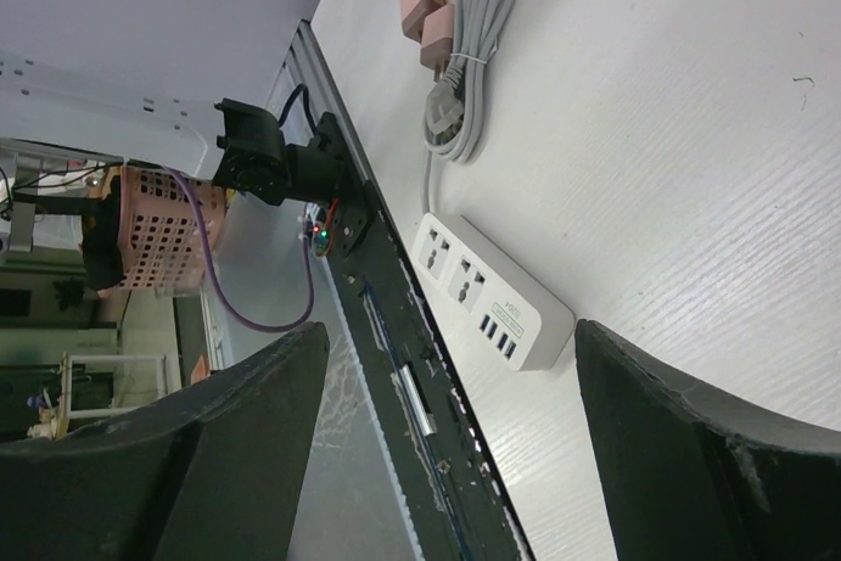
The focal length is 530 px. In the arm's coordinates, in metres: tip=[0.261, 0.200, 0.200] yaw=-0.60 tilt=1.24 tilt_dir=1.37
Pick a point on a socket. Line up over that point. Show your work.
Socket: pixel (511, 329)
Spot straight below the gripper: (728, 342)
Offset right in the picture ≈ -0.127 m
Offset up in the picture ≈ 0.011 m
Picture right, in the arm's axes = (cos(yaw), sin(yaw)) = (cos(-0.60), sin(-0.60)) = (0.825, -0.565)
Picture up, in the arm's axes = (-sin(yaw), cos(yaw)) = (0.565, 0.825)
Move = offset right · picture right + offset up · picture up = -0.127 · (0.825, -0.565) + 0.011 · (0.565, 0.825) = (-0.099, 0.081) m
New position = tip + move = (0.261, 0.200) + (-0.099, 0.081) = (0.162, 0.281) m
Distance to move = √((-0.099)² + 0.081²) = 0.128 m
Lined up to begin with (within 0.02 m)? 0.128 ≥ 0.02, so no
